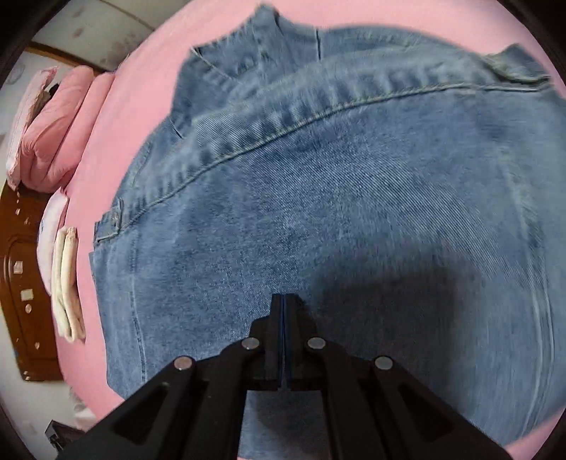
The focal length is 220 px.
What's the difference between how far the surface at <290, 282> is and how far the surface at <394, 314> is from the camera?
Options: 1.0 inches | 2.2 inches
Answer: 1.0 inches
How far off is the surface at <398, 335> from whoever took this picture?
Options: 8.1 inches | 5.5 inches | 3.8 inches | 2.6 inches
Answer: 3.8 inches
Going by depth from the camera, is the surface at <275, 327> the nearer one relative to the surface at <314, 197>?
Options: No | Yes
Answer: Yes
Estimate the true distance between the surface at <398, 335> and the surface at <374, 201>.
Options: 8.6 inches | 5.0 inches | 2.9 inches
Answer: 2.9 inches
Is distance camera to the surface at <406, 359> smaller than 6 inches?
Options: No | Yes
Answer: Yes
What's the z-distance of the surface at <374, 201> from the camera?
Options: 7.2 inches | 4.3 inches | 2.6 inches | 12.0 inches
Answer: 4.3 inches
